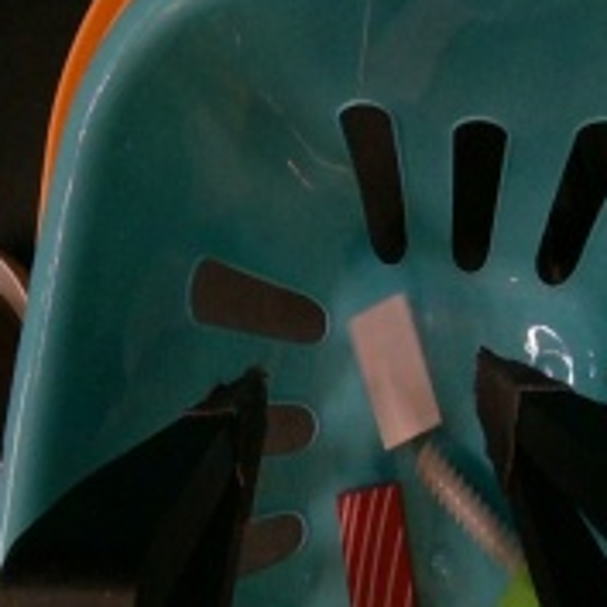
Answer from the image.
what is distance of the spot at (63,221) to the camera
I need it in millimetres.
Roughly 122 mm.
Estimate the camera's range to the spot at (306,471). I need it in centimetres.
It's 20.8 cm away.
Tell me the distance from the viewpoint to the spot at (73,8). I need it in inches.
10.0 in or so.
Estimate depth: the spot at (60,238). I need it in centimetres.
It's about 12.2 cm away.
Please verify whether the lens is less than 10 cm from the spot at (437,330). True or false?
False.
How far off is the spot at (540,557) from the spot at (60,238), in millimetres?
About 115 mm.
